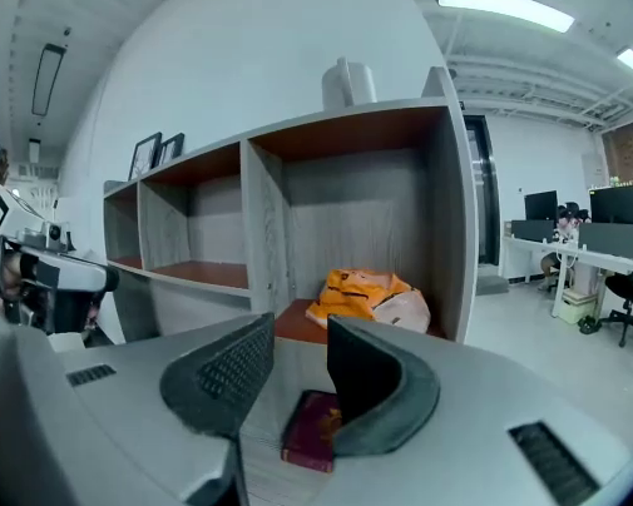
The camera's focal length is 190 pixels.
proximity winner the point at (381, 70) vs the point at (187, 217) ... The point at (381, 70).
proximity winner the point at (171, 163) vs the point at (251, 130) ... The point at (251, 130).
proximity winner the point at (439, 98) vs the point at (136, 169) ... The point at (439, 98).
depth to the point at (313, 279) ... 0.363 m.
